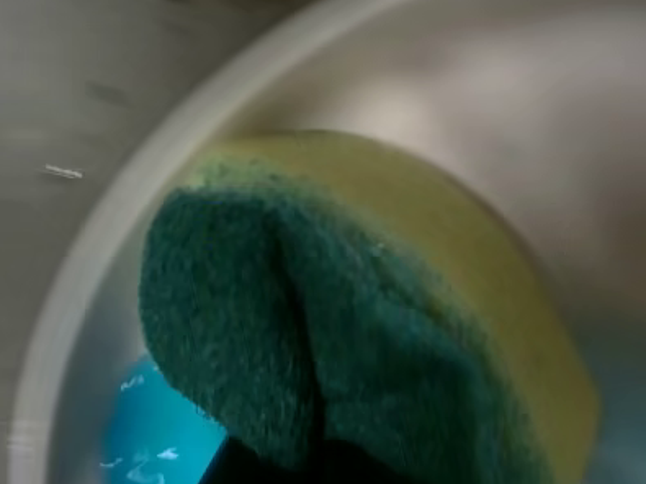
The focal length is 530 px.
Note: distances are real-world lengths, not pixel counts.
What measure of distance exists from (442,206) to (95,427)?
0.080 m

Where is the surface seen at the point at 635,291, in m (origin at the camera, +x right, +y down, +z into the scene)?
(0.057, 0.009, 0.100)

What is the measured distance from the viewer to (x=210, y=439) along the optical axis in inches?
3.94

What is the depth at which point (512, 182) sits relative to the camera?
0.095 metres

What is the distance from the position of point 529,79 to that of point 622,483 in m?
0.081

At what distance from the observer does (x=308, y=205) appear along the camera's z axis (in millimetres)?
86

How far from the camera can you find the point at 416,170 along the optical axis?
9.2 centimetres

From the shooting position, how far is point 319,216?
0.085 meters

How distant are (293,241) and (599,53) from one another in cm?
6.0

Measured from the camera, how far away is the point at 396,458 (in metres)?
0.085

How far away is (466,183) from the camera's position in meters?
0.095

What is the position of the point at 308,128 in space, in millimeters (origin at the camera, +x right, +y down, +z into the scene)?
(-3, -20, 91)

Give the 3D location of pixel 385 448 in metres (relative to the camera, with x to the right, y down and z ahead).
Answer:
(0.010, 0.033, 0.084)

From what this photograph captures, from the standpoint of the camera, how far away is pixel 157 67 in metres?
0.089

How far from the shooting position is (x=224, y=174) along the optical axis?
0.086 meters

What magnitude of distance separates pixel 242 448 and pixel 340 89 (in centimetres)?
5.9
